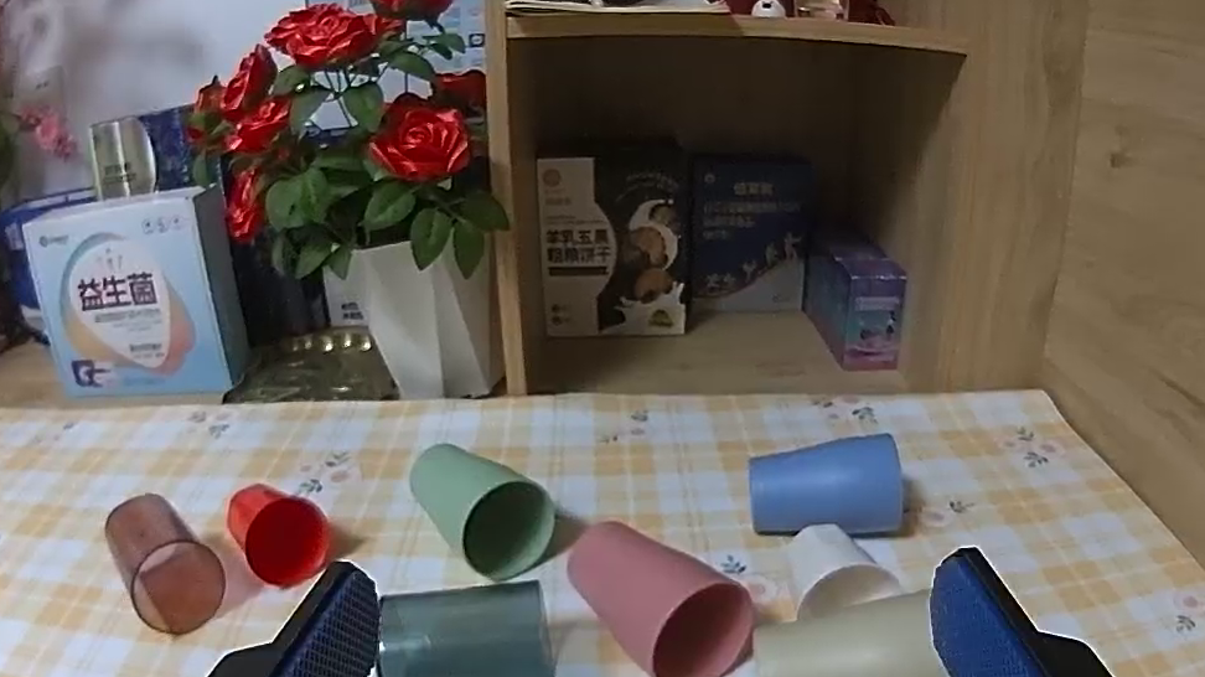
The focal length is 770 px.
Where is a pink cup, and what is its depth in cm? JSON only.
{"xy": [644, 590], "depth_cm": 39.9}
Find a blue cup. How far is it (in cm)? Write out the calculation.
Pixel: (843, 485)
Edges: (750, 495), (903, 482)
Size in pixels = √((903 - 750)² + (495 - 482)²) = 154 px
Actual size ≈ 10.8 cm
Depth = focal length · actual size / size in pixels = 770 · 10.8 / 154 = 54.0 cm
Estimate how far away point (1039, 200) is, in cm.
67.1
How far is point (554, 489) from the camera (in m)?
0.600
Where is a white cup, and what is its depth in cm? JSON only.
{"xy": [836, 574], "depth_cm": 41.7}
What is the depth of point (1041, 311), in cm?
71.9
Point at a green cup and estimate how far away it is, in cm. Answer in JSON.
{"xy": [458, 485], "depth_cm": 49.3}
